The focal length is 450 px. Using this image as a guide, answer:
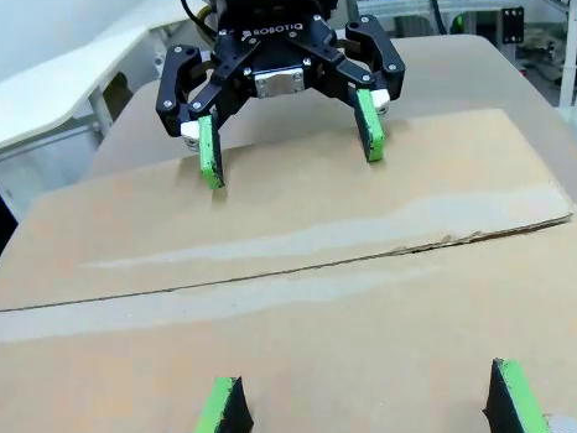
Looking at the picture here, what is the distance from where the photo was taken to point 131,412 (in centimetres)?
14.9

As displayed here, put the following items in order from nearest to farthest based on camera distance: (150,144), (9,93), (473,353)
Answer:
(473,353)
(150,144)
(9,93)

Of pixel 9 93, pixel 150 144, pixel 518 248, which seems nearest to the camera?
pixel 518 248

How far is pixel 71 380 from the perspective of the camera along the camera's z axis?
164mm

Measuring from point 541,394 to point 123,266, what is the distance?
0.19m

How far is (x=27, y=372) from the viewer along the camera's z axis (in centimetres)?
17.0

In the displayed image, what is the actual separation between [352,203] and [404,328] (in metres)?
0.09

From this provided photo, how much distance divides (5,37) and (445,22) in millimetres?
1639

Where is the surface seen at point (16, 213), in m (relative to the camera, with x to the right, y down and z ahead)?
(-1.060, -0.028, 1.531)

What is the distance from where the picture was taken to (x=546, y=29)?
2.72 m

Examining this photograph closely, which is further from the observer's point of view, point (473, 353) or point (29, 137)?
point (29, 137)

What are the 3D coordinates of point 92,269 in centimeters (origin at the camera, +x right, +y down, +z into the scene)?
(-10.2, 2.6, 21.6)

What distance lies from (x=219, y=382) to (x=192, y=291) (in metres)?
0.07

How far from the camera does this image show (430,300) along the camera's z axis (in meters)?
0.16

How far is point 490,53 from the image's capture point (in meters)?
0.60

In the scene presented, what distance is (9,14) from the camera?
1.39m

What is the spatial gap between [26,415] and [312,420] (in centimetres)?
12.1

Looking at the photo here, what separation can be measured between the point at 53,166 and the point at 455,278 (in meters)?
1.64

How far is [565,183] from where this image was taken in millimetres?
363

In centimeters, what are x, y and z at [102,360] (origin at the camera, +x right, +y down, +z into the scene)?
(-7.9, 5.8, 17.0)

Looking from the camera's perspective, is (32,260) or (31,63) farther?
(31,63)

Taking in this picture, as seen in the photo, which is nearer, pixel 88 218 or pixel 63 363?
pixel 63 363

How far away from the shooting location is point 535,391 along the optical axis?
12.4 cm
